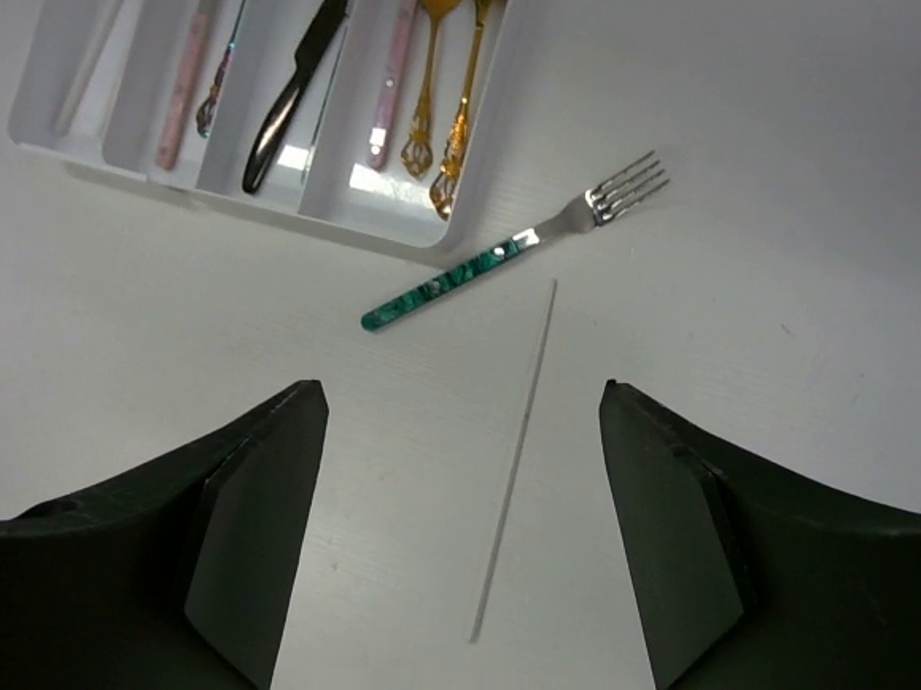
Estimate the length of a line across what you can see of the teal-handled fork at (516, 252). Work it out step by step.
True size ≈ 20.9 cm
Edges: (379, 330), (662, 169)
Size in the image = √((662 - 379)² + (330 - 169)²) = 326 px
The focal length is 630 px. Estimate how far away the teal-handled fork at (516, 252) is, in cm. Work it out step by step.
Depth = focal length × true size / size in the image = 630 × 20.9 / 326 = 40.4 cm
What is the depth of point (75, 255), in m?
0.48
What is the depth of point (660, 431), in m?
0.10
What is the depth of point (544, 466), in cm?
39.0
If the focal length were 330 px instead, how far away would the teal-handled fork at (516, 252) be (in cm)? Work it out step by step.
Depth = focal length × true size / size in the image = 330 × 20.9 / 326 = 21.2 cm
